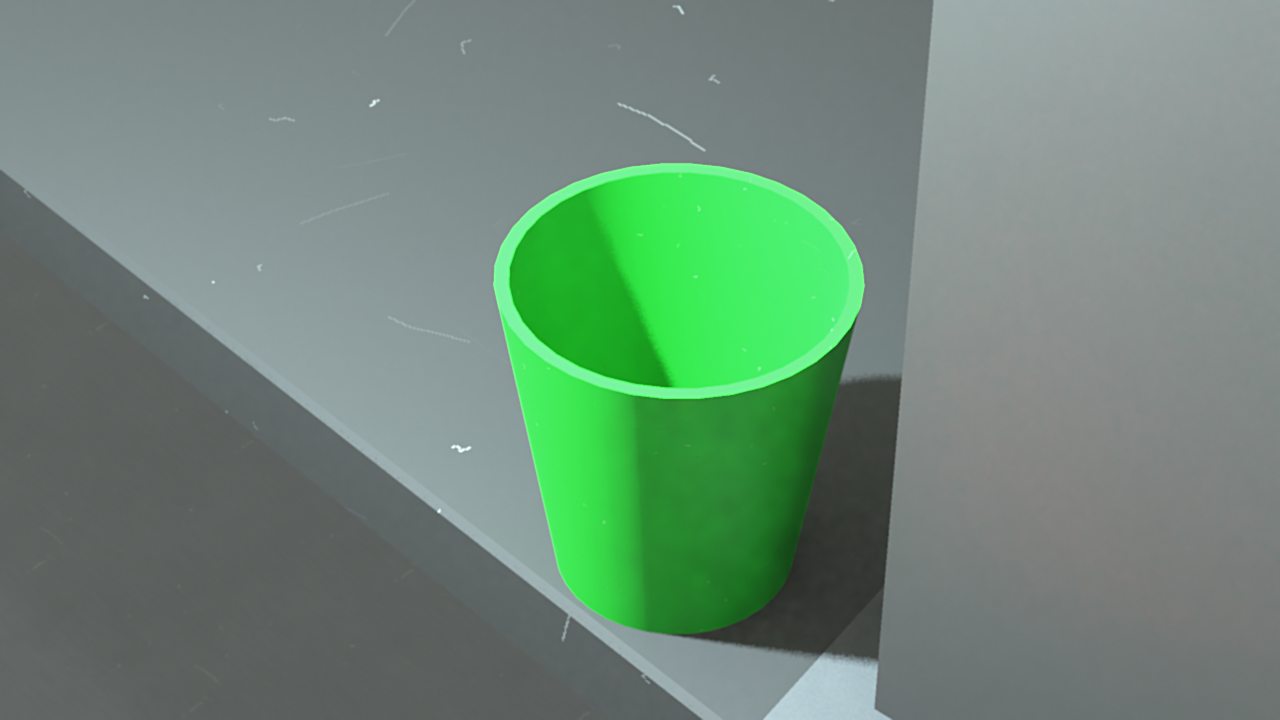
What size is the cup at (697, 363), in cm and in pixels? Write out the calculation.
Actual size: about 10.5 cm
Edges: (653, 166), (754, 612)
Size in the image = sqrt((754 - 653)^2 + (612 - 166)^2) = 457 px
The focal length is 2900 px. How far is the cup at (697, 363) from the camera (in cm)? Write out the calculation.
Distance from the camera = focal length * actual size / size in the image = 2900 * 10.5 / 457 = 66.6 cm
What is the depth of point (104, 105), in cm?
82.2
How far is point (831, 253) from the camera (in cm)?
64.6
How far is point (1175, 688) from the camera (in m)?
0.577
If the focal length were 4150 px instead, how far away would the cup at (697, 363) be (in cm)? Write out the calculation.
Distance from the camera = focal length * actual size / size in the image = 4150 * 10.5 / 457 = 95.4 cm
